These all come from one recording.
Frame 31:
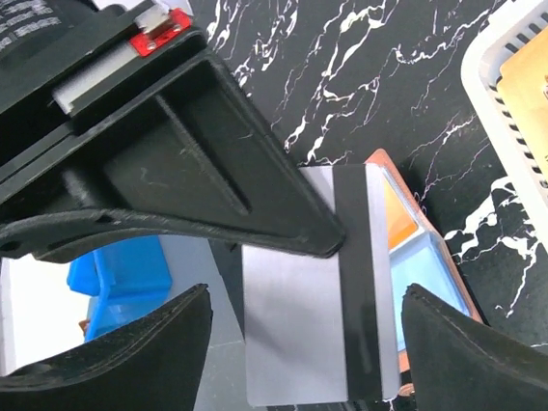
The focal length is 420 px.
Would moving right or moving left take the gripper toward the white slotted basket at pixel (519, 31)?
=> Right.
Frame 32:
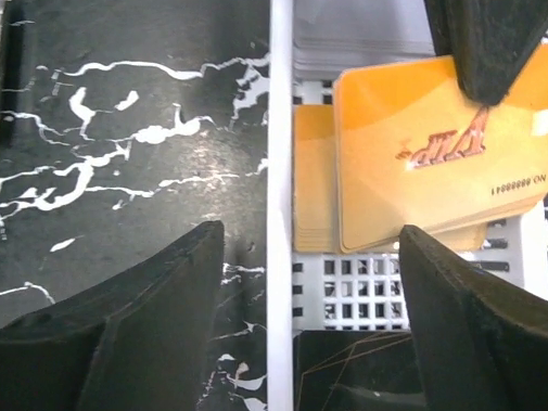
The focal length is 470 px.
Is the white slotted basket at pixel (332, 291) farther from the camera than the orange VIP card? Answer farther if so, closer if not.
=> Farther.
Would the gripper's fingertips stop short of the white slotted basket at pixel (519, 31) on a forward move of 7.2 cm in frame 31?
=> Yes.
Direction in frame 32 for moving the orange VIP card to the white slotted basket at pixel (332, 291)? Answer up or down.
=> Down.
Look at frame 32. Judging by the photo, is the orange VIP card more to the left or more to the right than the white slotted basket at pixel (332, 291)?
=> Right.
